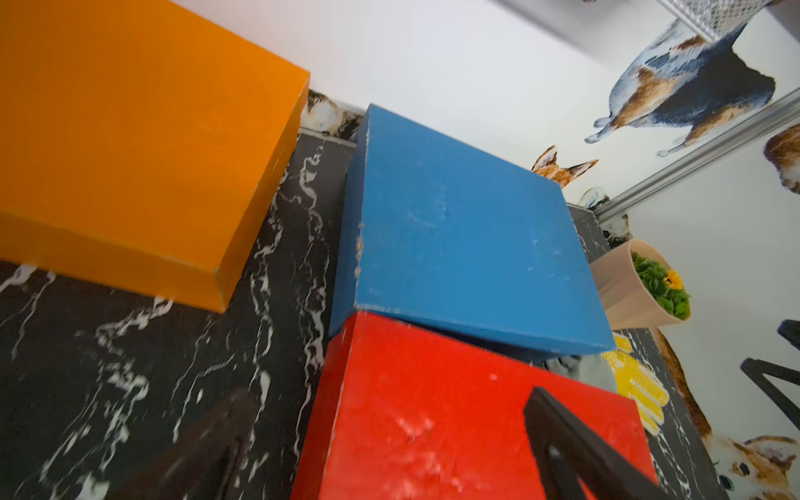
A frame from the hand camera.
* **in-plane offset from the tool axis to the orange box located at (151, 111) (centimeters; positive means right and down):** [-19, -8]
* **the red shoebox L/R of the gripper:** right
* **side offset from the fingertips to the blue box located at (462, 251) (centimeters; count right as positive):** +8
* **Cam-frame gripper up/down to face the red shoebox:** down
* **jaw tips to the blue box located at (462, 251) forward along the approach axis (centimeters):** 20
